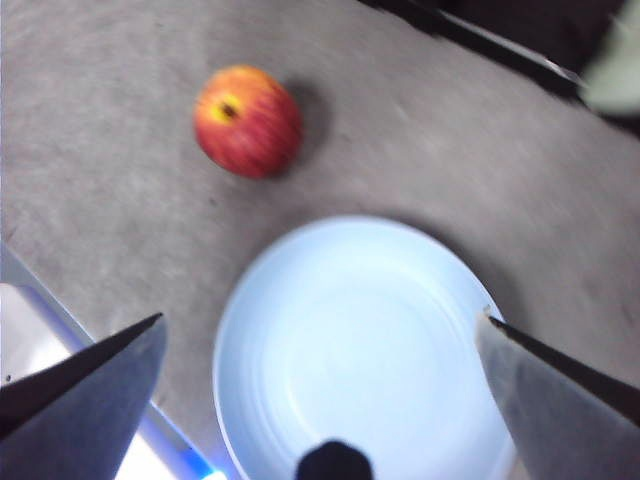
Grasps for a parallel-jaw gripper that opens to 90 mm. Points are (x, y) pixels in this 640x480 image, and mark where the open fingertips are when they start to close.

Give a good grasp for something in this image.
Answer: [[210, 175], [293, 80]]

